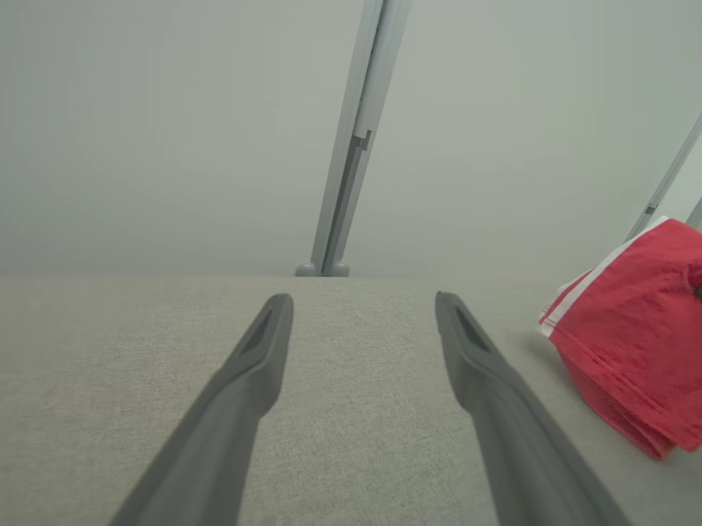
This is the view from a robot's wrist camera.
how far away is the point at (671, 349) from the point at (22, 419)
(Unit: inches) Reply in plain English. Approximately 16.4 inches.
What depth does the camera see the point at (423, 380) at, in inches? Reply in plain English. I'd say 10.5 inches.
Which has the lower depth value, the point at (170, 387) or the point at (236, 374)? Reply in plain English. That's the point at (236, 374).
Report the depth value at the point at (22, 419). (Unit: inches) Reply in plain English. It's 7.0 inches away.
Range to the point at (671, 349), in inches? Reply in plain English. The depth is 10.0 inches.
